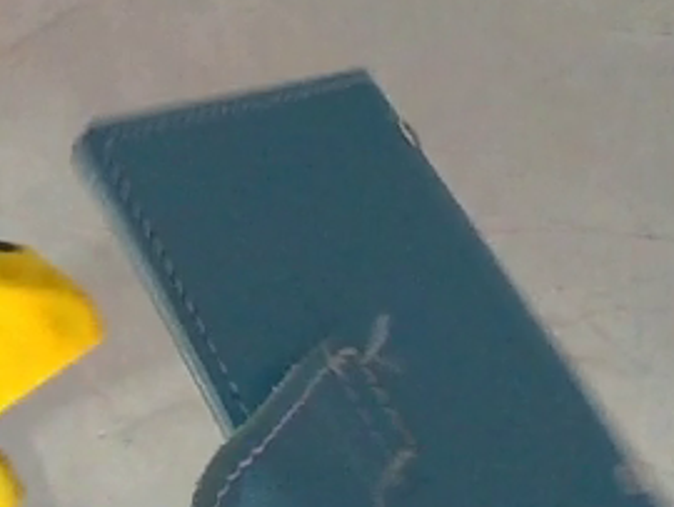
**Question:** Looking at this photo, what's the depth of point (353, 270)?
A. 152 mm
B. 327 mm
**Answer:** A.

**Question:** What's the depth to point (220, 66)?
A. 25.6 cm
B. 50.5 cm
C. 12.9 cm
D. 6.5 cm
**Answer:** B.

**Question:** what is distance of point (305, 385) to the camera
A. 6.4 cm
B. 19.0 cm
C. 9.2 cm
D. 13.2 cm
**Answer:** D.

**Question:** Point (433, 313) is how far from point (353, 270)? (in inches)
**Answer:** 0.6 in.

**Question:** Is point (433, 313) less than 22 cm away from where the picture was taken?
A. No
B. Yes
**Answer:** B.

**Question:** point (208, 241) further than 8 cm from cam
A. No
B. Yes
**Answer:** B.

